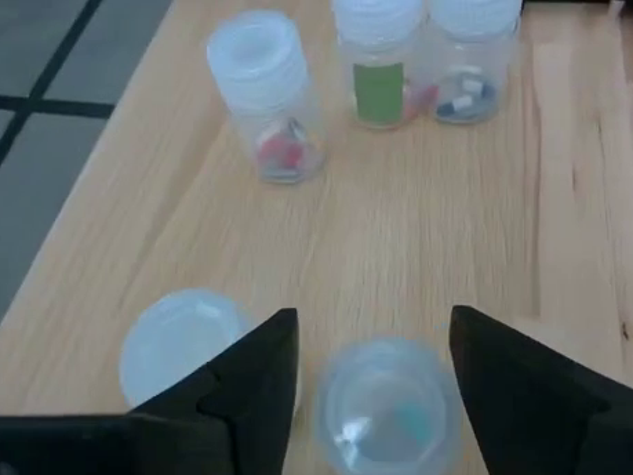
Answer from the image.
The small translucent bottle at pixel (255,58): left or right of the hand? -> left
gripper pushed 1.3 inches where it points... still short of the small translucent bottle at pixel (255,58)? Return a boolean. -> True
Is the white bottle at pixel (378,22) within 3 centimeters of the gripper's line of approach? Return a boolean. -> False
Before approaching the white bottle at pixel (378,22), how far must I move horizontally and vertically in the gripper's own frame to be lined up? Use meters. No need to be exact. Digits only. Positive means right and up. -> [0.01, 0.08]
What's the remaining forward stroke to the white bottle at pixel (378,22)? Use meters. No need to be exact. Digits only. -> 0.08
